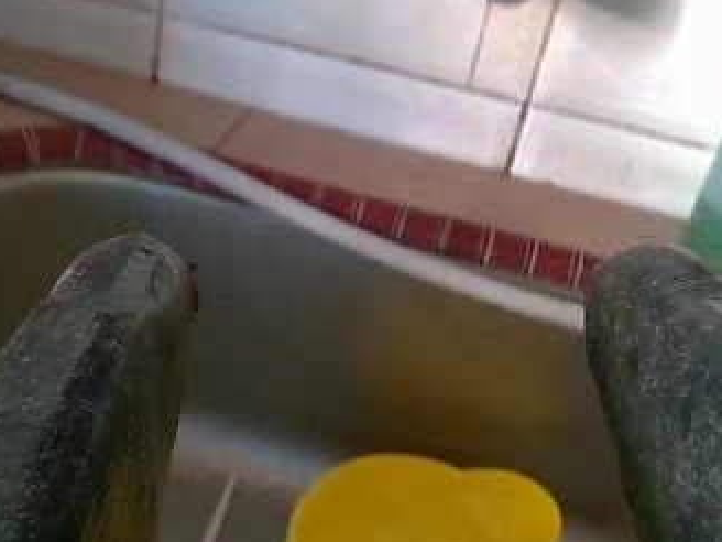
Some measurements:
**Find the distance between the spot at pixel (210,144) and the camera. [centimetres]**
41.4 cm

**Is the spot at pixel (108,457) more in the foreground than the spot at pixel (718,144)?**
Yes

**What's farther from the viewpoint: the spot at pixel (348,239) or the spot at pixel (285,25)?**
The spot at pixel (285,25)

**More than 73 cm between the camera and the spot at pixel (584,131)?**
No

